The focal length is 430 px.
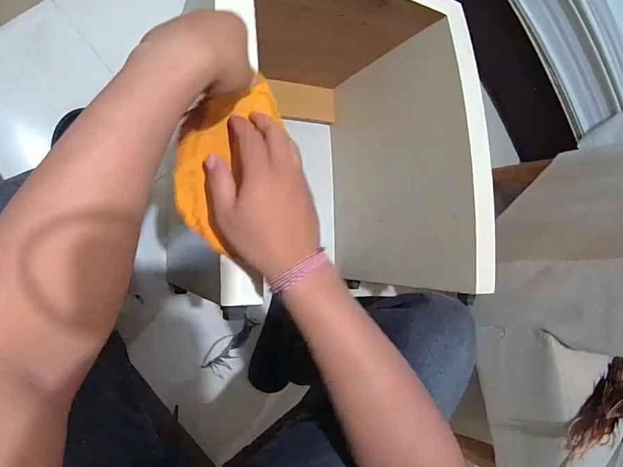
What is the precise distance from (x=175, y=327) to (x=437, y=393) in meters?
0.533

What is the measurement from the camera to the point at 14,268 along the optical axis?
17.4cm

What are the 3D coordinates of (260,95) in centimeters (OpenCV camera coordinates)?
(-4.7, -14.5, 42.9)

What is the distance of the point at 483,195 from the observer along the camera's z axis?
1.868ft

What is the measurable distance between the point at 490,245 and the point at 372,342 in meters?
0.323

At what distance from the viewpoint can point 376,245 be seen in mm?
788

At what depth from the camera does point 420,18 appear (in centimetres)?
60.6

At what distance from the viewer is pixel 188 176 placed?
0.397 m

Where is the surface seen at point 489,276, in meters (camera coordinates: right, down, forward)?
(0.262, 0.053, 0.576)

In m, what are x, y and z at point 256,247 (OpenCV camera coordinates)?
(-0.045, 0.012, 0.345)

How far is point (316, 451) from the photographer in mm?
412

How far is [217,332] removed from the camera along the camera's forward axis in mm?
789

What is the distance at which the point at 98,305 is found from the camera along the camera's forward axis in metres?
0.211

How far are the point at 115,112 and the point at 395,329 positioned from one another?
34.1 cm

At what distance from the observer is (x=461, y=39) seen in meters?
0.584
